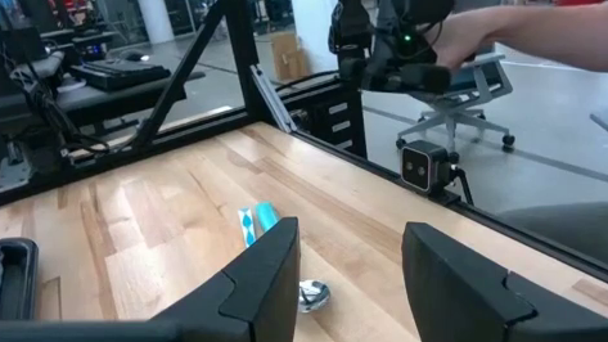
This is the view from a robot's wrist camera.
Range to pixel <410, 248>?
9.7 cm
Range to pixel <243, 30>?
74.7 cm
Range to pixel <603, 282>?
30.3 cm
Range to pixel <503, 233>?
37.4 cm
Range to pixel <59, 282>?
41.6 cm
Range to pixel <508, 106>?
300.9 cm
